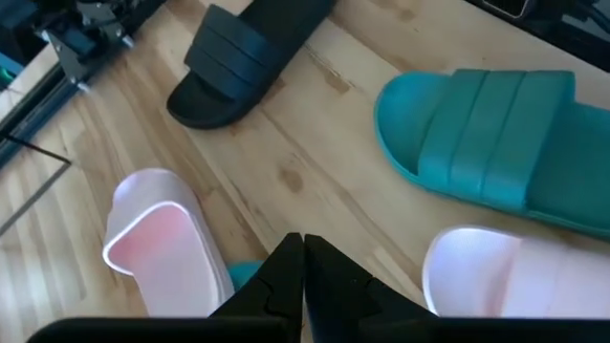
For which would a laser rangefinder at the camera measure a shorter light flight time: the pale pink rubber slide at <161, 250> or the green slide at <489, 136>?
the green slide
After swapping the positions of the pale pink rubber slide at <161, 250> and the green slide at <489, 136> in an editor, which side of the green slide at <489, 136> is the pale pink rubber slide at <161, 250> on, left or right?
right
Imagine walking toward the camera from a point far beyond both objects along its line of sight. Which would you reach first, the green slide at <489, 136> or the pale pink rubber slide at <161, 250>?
the pale pink rubber slide
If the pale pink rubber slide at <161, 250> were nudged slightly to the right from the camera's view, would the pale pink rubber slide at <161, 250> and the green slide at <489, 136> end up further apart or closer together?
closer together
